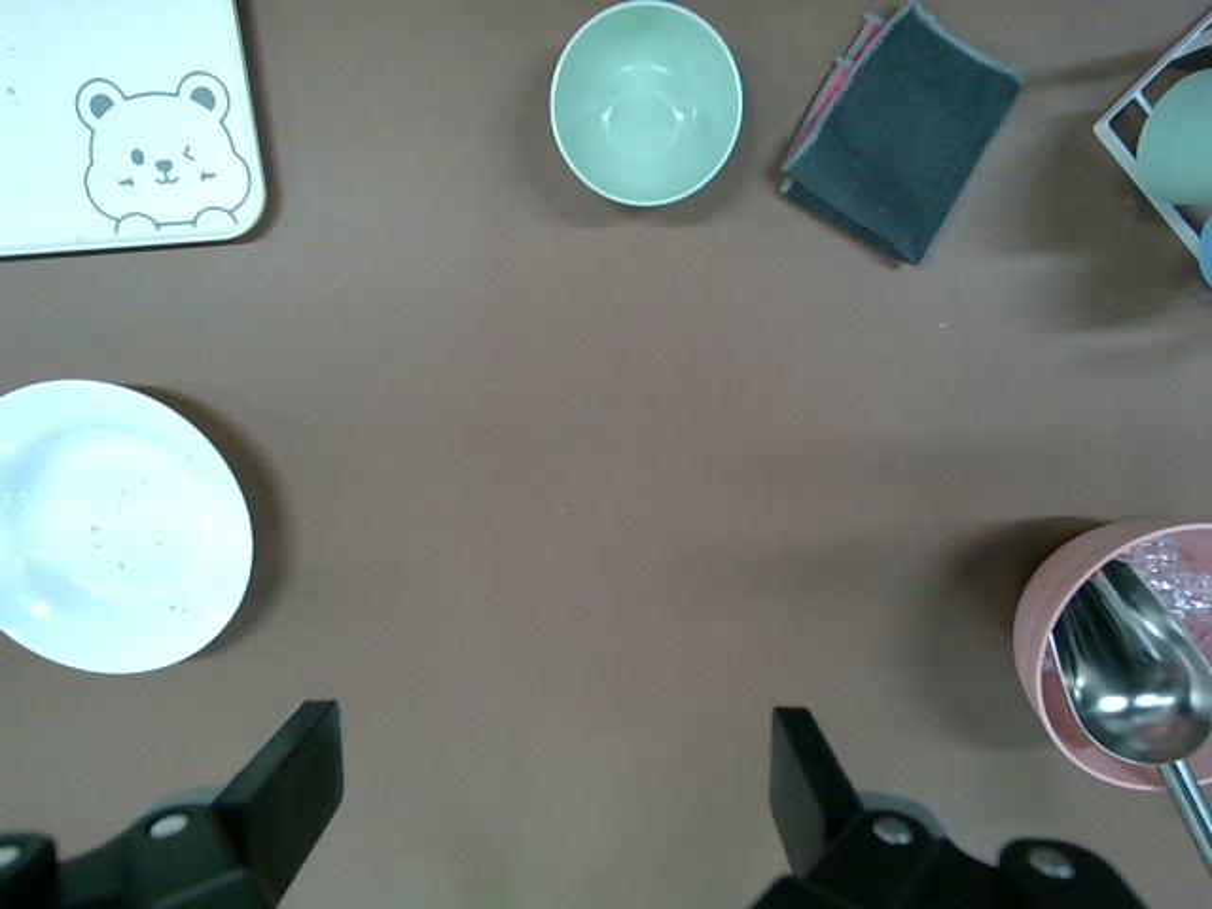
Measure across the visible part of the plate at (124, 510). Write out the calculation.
Physical span ~ 21.8 cm
Opposite edges: (126, 389), (126, 671)
Span in the image = 671 - 389 = 282 px
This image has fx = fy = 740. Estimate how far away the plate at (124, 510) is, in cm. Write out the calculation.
Depth = focal length * physical span / span in the image = 740 * 21.8 / 282 = 57.2 cm
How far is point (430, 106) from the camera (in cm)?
50.5
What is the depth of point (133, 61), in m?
0.495
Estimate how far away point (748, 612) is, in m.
0.584
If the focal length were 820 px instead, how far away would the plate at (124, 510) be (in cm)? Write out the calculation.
Depth = focal length * physical span / span in the image = 820 * 21.8 / 282 = 63.4 cm
